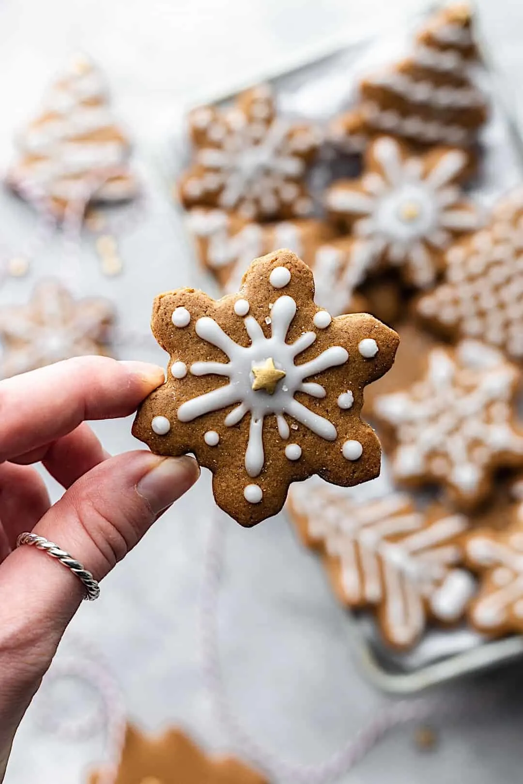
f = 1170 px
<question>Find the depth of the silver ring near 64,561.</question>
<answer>roughly 26.4 cm</answer>
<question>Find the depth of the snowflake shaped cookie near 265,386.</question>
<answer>roughly 26.4 cm</answer>
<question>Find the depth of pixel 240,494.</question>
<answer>roughly 27.2 cm</answer>
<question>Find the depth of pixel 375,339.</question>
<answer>roughly 26.7 cm</answer>
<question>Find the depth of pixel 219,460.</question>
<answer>roughly 27.4 cm</answer>
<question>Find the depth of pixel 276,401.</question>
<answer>roughly 26.9 cm</answer>
